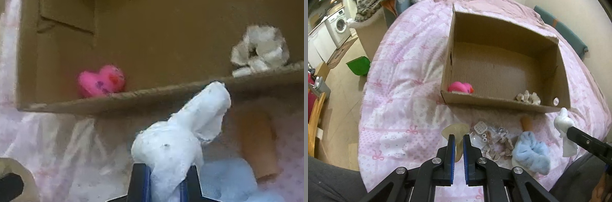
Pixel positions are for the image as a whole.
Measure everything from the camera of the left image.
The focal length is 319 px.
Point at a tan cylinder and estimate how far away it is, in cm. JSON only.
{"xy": [258, 144], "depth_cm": 22.2}
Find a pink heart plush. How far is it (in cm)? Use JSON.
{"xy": [102, 80], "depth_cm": 30.7}
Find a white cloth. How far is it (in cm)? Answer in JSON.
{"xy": [182, 134], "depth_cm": 13.0}
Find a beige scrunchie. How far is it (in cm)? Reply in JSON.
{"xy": [261, 46], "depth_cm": 21.4}
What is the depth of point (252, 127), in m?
0.231
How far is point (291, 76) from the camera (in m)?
0.169
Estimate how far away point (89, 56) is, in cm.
35.4
